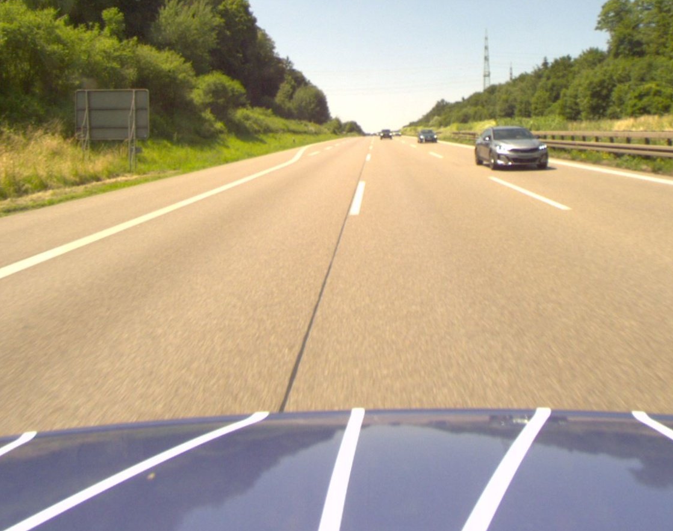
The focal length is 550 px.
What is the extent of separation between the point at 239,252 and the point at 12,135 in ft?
56.2

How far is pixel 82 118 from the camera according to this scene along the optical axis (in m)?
22.1

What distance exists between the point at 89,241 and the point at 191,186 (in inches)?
350

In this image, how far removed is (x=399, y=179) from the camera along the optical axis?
17.3 metres

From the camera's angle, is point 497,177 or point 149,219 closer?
point 149,219

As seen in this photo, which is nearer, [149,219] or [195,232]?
[195,232]

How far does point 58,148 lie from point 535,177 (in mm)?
17270

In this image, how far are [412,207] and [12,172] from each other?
1158 cm

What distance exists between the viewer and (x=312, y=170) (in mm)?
21955

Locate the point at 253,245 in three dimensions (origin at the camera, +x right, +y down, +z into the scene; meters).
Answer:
(-1.22, -0.34, 8.29)

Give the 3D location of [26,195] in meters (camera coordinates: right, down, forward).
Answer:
(-8.77, -2.06, 15.90)

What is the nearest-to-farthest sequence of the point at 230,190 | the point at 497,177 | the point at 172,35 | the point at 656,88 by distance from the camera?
the point at 230,190
the point at 497,177
the point at 172,35
the point at 656,88

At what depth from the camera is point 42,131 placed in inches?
900

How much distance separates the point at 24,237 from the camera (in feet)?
32.3

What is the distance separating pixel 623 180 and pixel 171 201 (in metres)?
12.1

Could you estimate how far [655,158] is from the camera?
15.4 metres

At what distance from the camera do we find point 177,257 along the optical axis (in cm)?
769

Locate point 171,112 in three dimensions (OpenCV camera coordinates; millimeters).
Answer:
(-12521, -11681, 40604)

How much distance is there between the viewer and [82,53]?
1097 inches

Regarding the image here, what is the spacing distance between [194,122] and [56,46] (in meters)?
15.1

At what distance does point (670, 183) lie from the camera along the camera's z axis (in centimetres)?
1335

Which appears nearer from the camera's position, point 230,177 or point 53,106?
point 230,177

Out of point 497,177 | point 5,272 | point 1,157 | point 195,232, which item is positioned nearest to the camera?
point 5,272
